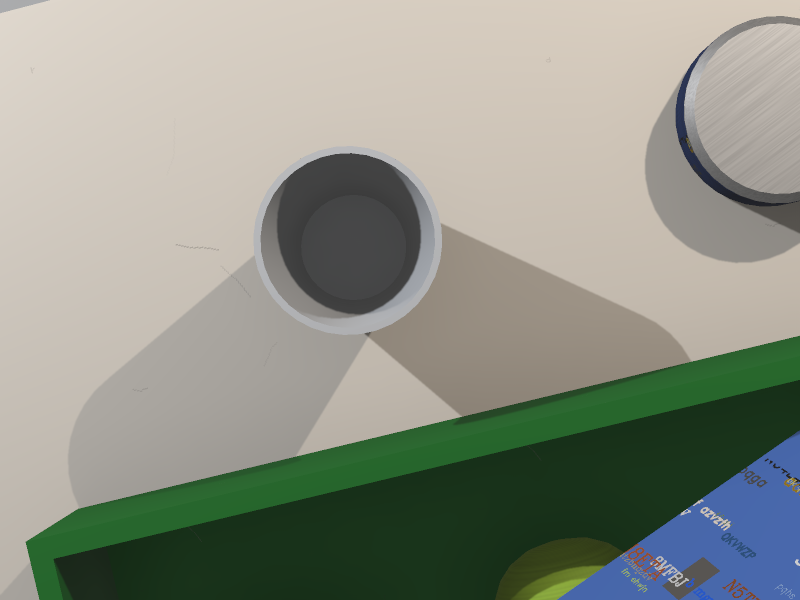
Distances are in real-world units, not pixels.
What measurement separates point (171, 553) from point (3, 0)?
2.458ft

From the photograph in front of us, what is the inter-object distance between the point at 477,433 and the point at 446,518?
0.127m

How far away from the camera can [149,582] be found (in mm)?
857

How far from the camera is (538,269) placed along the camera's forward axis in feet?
2.822

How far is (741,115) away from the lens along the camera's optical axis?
0.825 m

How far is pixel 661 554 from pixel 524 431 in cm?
7.4

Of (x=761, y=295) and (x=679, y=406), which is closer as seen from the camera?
(x=679, y=406)

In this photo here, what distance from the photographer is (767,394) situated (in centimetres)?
85.7

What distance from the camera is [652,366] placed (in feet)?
2.822

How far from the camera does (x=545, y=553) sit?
80.8 cm

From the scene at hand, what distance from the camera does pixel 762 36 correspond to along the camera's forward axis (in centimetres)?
82.5

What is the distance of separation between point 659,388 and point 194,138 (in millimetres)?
258

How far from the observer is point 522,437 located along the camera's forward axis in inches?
29.14

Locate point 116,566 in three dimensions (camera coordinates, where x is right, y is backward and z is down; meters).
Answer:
(-0.133, -0.857, 0.125)

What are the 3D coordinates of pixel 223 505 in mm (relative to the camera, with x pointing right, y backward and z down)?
(-71, -740, 83)

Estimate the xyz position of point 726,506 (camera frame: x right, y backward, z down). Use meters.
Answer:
(0.132, -0.741, 0.084)

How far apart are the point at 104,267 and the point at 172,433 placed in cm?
8.4

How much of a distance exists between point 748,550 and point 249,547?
25.2 cm

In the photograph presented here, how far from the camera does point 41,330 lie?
860 millimetres

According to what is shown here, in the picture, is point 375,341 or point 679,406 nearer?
point 679,406
